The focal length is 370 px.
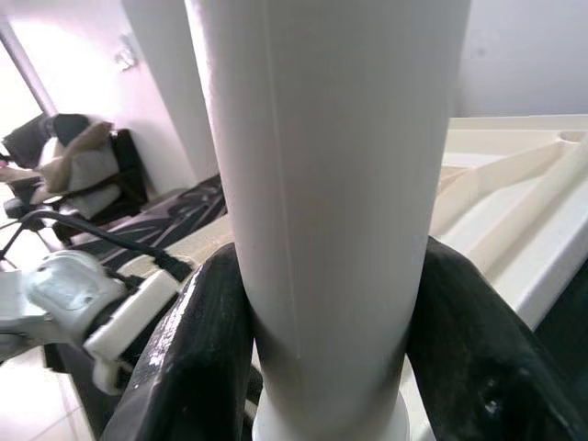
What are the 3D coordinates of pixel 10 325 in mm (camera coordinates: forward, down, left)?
(231, 68, 177)

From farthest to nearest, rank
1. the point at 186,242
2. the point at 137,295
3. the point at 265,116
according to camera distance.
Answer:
the point at 186,242 → the point at 137,295 → the point at 265,116

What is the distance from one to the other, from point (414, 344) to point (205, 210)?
617 millimetres

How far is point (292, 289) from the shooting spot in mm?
60

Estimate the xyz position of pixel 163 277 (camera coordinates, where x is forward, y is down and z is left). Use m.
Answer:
(0.216, 0.036, 0.076)

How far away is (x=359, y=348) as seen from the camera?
2.59 inches

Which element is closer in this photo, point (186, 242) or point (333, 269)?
point (333, 269)

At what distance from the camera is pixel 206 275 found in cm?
7.0

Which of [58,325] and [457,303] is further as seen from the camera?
[58,325]

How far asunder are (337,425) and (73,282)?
0.739ft

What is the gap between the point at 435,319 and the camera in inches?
2.57

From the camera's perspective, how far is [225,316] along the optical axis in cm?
6.2

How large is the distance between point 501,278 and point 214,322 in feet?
0.889

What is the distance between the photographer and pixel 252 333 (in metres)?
0.074

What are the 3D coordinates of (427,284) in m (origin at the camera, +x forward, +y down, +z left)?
(0.068, 0.013, -0.025)

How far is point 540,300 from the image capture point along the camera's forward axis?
251 millimetres

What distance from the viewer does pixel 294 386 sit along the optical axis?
72 mm

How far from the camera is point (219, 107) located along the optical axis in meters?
0.056

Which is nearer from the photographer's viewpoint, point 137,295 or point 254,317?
point 254,317

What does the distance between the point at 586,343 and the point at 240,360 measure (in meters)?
0.256

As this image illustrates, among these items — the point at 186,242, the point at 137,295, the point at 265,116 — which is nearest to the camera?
the point at 265,116

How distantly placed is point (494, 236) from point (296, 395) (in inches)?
11.08
